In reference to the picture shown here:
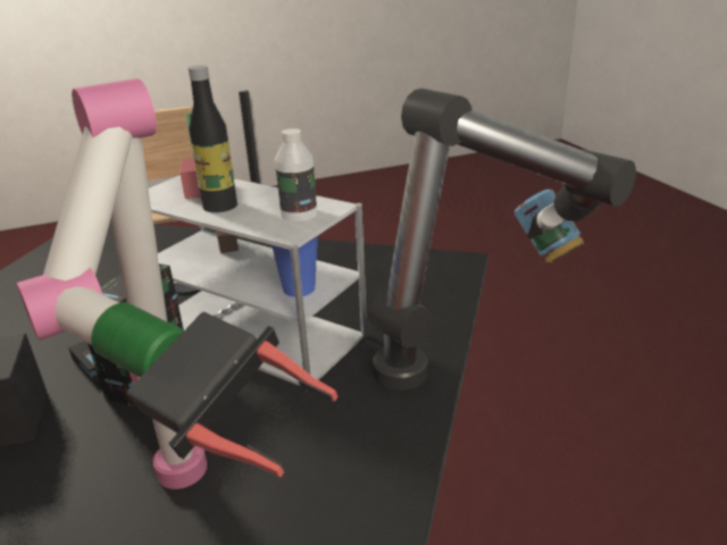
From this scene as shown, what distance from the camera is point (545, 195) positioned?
1224mm

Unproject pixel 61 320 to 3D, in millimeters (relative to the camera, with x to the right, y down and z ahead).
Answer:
(-254, 41, 524)

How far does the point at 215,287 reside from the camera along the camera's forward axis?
42.88 inches

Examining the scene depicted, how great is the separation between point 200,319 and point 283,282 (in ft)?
1.80

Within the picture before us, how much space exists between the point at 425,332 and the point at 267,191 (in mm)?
383

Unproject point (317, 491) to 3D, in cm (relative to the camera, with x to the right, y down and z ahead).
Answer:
(-6.4, 30.2, 86.1)

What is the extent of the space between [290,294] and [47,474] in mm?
447

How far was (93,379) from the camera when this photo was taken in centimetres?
108.8

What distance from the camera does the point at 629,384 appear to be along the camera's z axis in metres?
2.41

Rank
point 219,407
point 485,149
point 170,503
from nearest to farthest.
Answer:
point 219,407 < point 170,503 < point 485,149

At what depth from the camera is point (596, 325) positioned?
109.08 inches

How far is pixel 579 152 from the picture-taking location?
92.7cm

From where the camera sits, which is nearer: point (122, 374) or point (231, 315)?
point (122, 374)

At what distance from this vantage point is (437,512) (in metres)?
1.92

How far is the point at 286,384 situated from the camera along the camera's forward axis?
1.07m

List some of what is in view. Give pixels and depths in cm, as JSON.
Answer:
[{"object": "jar", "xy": [554, 239], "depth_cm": 121.0}, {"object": "block", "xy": [226, 242], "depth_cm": 119.6}, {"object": "bottle", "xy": [210, 147], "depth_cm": 99.2}]

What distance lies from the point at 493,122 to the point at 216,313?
26.57 inches

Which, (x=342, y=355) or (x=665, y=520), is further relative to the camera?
(x=665, y=520)
